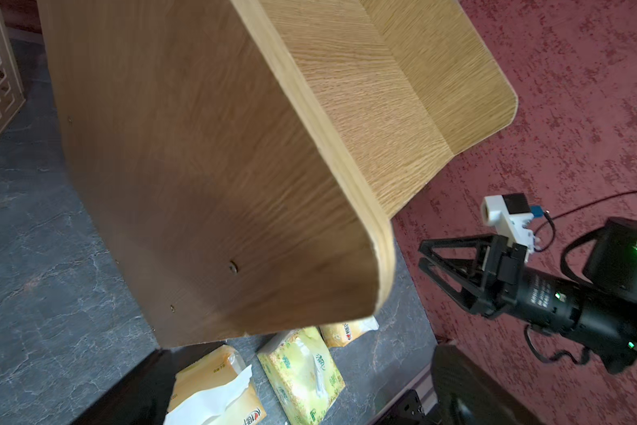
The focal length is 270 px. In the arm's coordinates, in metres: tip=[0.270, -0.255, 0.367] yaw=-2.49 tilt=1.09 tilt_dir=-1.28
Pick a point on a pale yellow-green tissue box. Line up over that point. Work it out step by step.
Pale yellow-green tissue box: at (297, 362)
Where the gripper would land: (151, 365)
Gap right in the image: about 0.190 m
Gap up in the image: about 0.003 m
Image right, in the arm's axes = (cos(yaw), sin(yaw)) = (cos(-2.49), sin(-2.49)) = (-0.795, -0.606)
Image up, in the arm's axes = (-sin(yaw), cos(yaw)) = (0.606, -0.795)
Move = gap right * image right + gap up * image up = 0.190 * (-0.795, -0.606) + 0.003 * (0.606, -0.795) = (-0.149, -0.118) m
Goal = tip + move = (0.270, -0.255) + (-0.149, -0.118) = (0.121, -0.373) m
Distance to move = sqrt((-0.149)^2 + (-0.118)^2) = 0.190 m
Lined up before moving (within 0.02 m)? 0.190 >= 0.02, so no
